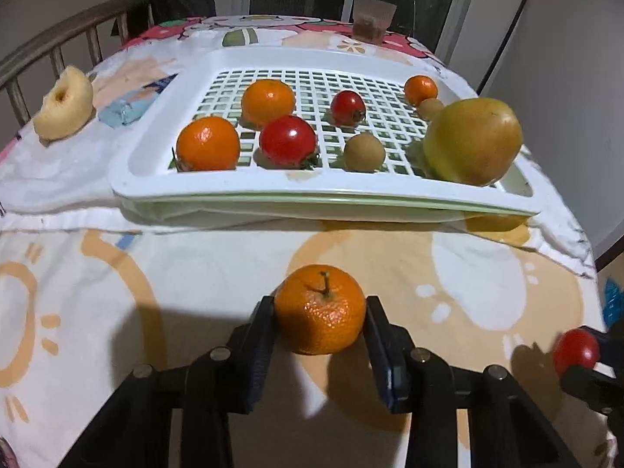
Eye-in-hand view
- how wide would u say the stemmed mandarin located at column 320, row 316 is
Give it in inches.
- ~1.5 inches
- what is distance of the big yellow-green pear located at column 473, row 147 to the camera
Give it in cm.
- ~14.3 centimetres
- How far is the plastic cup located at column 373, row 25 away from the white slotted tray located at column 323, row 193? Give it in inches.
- ~19.9 inches
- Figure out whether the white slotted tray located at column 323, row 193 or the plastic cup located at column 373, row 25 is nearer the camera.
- the white slotted tray
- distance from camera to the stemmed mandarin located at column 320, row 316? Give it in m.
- ~0.098 metres
